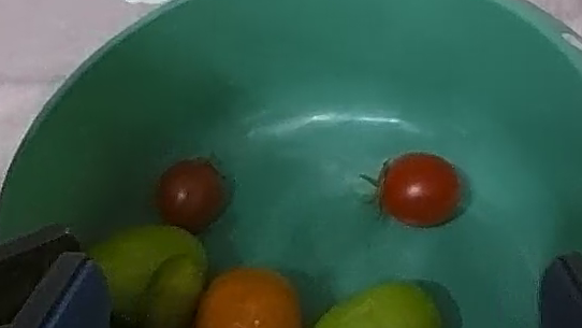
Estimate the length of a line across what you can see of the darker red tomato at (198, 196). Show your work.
Actual span ≈ 2.9 cm
Edge pixels: (158, 180), (223, 206)
Span in the image = √((223 - 158)² + (206 - 180)²) = 70 px
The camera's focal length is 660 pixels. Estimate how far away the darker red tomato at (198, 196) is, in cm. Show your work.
Depth = focal length · actual span / span in the image = 660 · 2.9 / 70 = 27.3 cm
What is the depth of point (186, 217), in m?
0.267
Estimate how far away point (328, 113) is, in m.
0.296
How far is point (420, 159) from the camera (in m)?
0.258
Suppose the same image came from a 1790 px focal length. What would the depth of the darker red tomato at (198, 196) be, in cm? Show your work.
Depth = focal length · actual span / span in the image = 1790 · 2.9 / 70 = 74.2 cm
